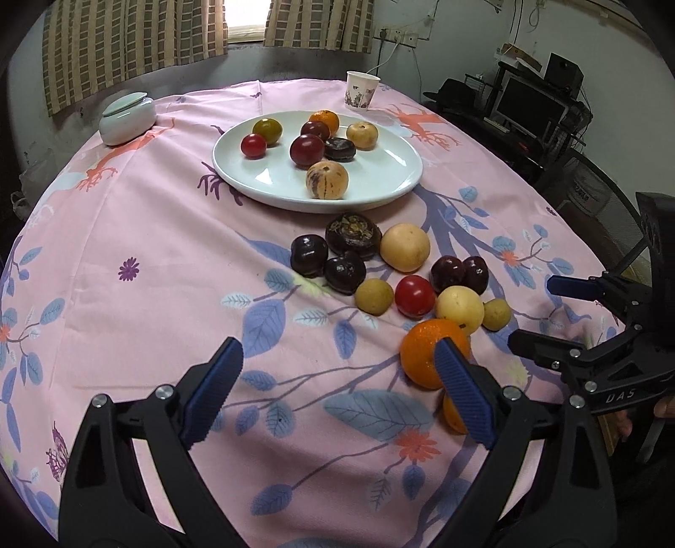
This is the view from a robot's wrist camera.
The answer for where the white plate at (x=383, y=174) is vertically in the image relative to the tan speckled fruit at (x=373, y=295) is up.
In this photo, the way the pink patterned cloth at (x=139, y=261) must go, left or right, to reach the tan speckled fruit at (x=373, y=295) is right.
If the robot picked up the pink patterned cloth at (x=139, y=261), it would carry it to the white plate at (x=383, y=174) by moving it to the right in the frame.
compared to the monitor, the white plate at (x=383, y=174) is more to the left in this shot.
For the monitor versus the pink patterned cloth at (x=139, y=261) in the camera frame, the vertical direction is up.
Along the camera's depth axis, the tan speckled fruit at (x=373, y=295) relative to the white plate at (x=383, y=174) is closer.
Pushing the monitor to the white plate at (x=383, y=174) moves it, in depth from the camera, closer
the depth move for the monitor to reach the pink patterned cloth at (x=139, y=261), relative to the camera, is closer
